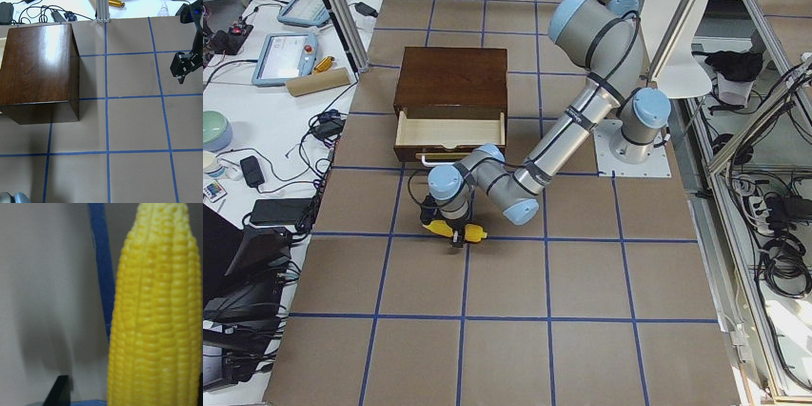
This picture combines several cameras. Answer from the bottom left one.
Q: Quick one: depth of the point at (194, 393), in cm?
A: Depth: 11.0 centimeters.
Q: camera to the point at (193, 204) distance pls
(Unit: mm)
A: Somewhere near 123 millimeters.
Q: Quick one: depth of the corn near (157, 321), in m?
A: The camera is 0.098 meters from the corn near (157, 321).
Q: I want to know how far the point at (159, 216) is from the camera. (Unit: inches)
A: It's roughly 3.6 inches from the lens.
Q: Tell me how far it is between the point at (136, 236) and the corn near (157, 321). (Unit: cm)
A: About 4.1 centimeters, straight-line.
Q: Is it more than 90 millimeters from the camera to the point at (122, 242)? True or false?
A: True.
